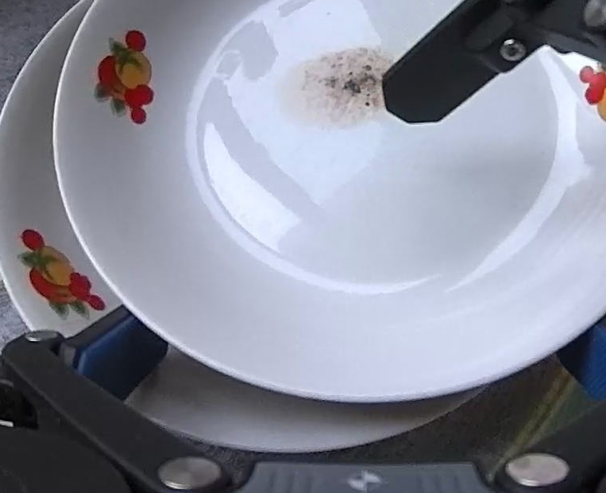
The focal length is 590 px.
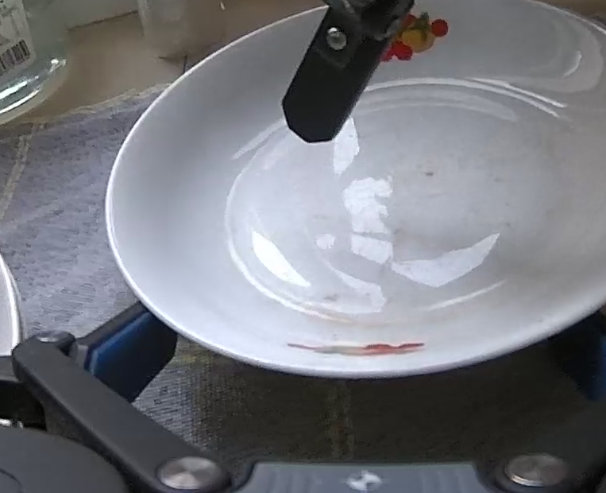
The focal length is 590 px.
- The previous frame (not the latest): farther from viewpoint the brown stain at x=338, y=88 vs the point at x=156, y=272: The brown stain at x=338, y=88
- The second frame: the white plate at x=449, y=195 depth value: 177 mm
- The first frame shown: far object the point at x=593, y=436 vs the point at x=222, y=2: The point at x=222, y=2
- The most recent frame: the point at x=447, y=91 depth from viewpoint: 203 mm
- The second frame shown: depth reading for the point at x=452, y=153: 186 mm
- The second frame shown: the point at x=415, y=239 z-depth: 169 mm
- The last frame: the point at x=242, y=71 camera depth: 207 mm
